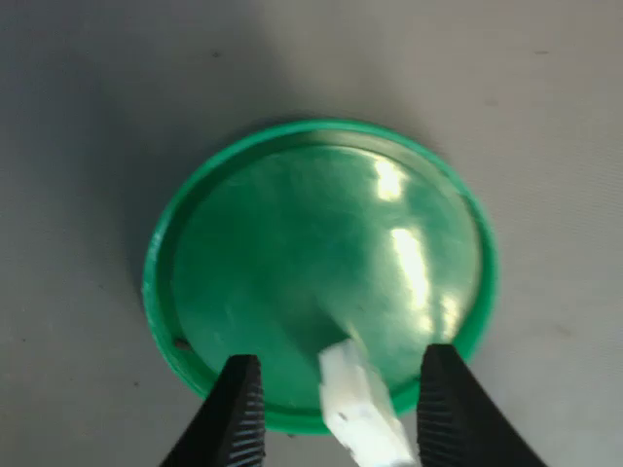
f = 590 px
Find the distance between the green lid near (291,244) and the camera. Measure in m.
0.150 m.
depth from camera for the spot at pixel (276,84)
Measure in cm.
13.8 cm.
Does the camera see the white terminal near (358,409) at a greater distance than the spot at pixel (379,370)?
No.
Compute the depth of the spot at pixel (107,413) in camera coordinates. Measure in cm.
16.6 cm.
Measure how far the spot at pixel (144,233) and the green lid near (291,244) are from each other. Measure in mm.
37 mm.
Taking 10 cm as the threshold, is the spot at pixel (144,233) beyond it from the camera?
Yes.
